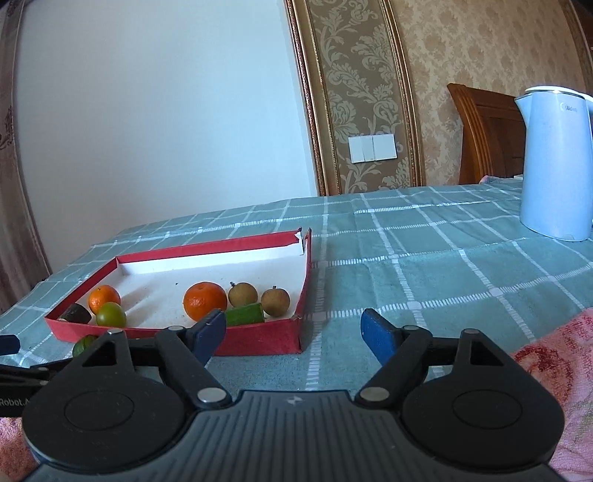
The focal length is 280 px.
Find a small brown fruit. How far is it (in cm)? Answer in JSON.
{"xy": [274, 300], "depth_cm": 24.3}
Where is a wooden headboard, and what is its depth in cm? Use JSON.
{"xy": [493, 149], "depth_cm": 85.9}
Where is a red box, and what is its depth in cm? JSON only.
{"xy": [264, 260], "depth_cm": 37.1}
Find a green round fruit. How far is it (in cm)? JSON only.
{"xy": [112, 315], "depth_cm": 23.9}
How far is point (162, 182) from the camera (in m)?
0.89
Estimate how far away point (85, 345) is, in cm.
19.3
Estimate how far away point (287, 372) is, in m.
0.19
